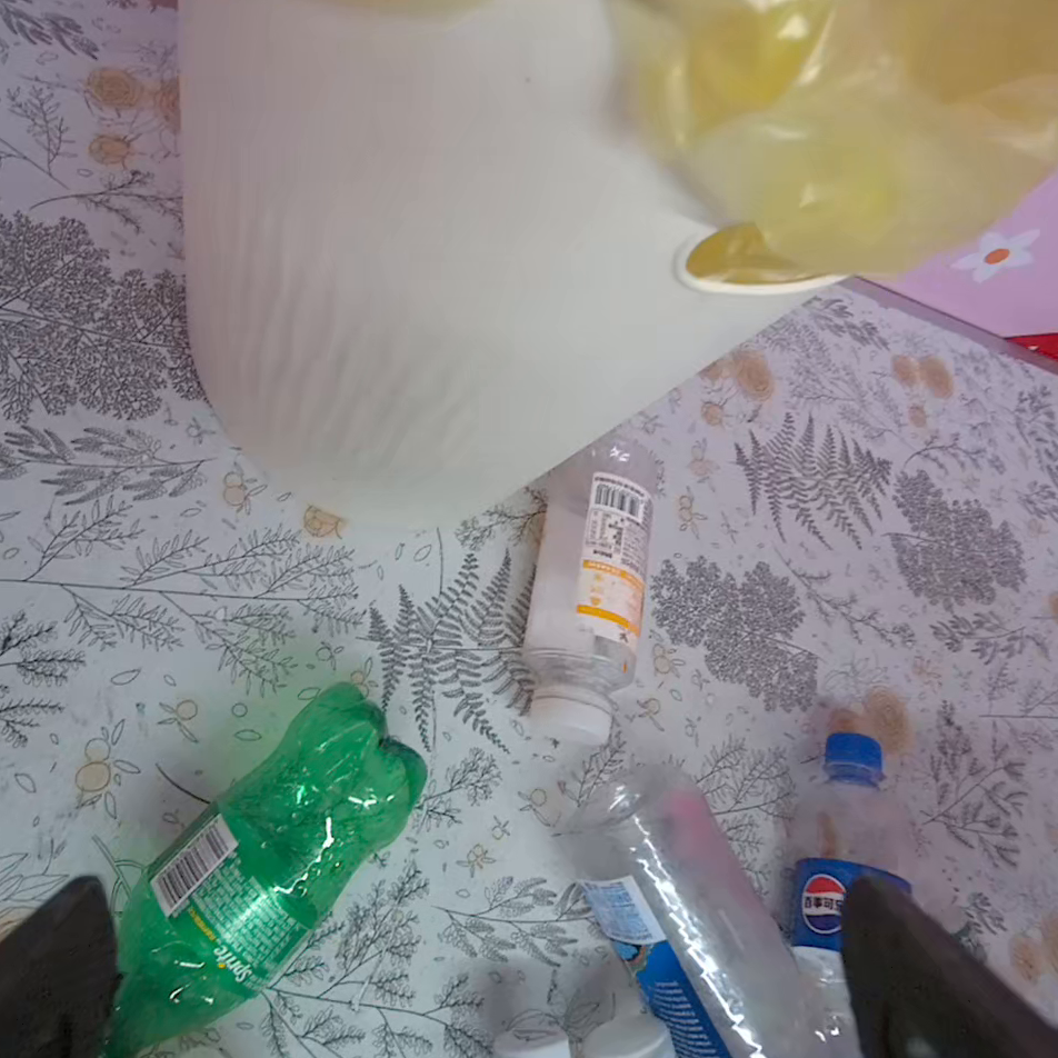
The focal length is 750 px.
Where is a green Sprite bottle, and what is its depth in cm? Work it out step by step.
Location: (268, 878)
Opposite edges: (183, 832), (300, 946)
Size in the image = sqrt((300 - 183)^2 + (946 - 832)^2) = 163 px
Physical size: about 5.9 cm
Depth = focal length * physical size / size in the image = 750 * 5.9 / 163 = 27.1 cm
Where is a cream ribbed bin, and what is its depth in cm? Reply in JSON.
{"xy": [429, 252], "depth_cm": 19.2}
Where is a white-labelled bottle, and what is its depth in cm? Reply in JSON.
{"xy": [590, 588], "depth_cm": 37.5}
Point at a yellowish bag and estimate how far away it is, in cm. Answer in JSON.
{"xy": [832, 22], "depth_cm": 10.9}
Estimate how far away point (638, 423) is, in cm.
49.5
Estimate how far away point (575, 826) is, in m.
0.383
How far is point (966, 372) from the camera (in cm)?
67.2
